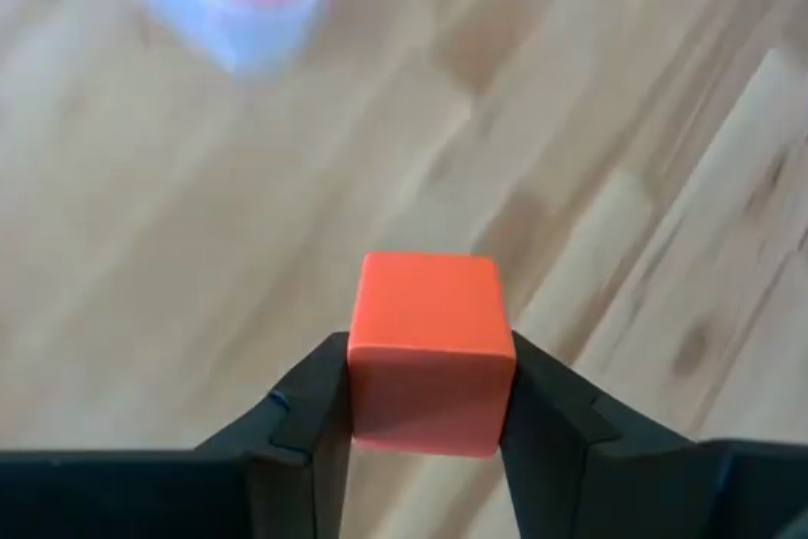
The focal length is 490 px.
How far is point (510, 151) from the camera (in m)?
0.263
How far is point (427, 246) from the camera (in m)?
0.250
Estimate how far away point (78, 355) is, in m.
0.211
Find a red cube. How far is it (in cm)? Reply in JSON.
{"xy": [431, 351], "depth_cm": 8.6}
